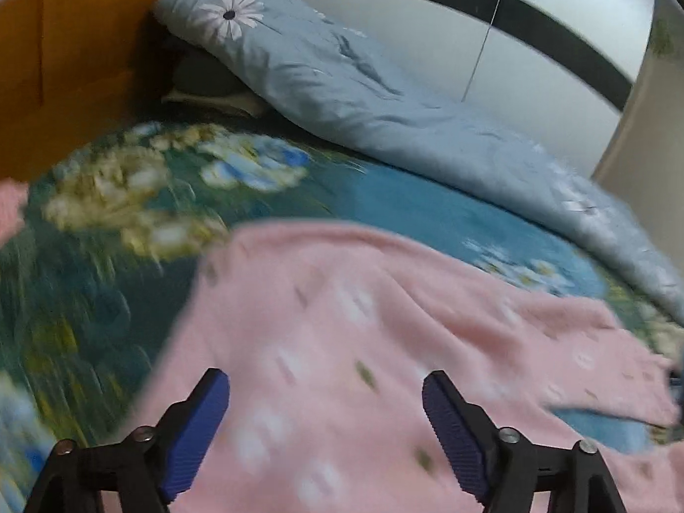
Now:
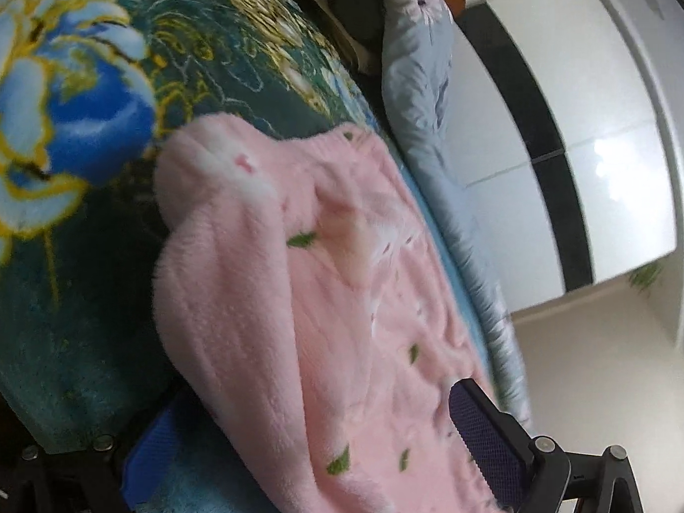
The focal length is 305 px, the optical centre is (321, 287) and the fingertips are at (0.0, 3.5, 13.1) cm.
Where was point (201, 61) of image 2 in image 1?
[67, 354]
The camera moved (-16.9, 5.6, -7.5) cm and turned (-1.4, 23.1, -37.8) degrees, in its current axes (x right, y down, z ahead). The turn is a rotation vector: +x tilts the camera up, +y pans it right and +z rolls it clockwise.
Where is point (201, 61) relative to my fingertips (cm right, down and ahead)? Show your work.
In image 1: (67, 354)
Lens distortion: too large to triangulate
Estimated depth ≈ 16.0 cm
Right of the camera ≈ -8.6 cm
Down from the camera ≈ -16.2 cm
From the fingertips = (right, down, depth) - fingertips = (-8.6, -16.2, 16.0) - (0.0, 3.5, 13.1) = (-8.6, -19.7, 2.9) cm
Would closing now pinch that exact spot? no
